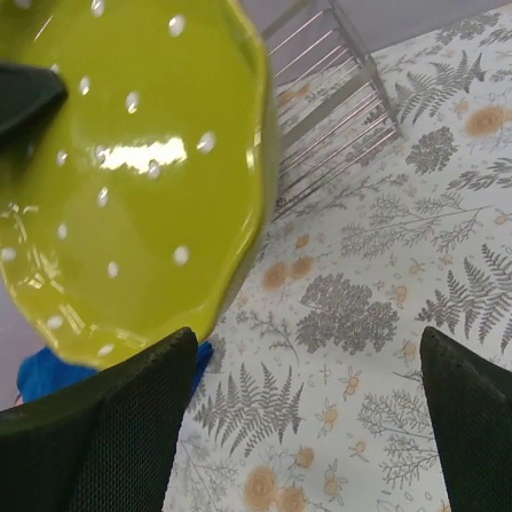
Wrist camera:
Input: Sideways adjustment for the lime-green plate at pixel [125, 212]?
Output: 8.3 cm left
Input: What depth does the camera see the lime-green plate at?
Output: 20.4 cm
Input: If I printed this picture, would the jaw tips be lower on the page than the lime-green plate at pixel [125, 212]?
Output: yes
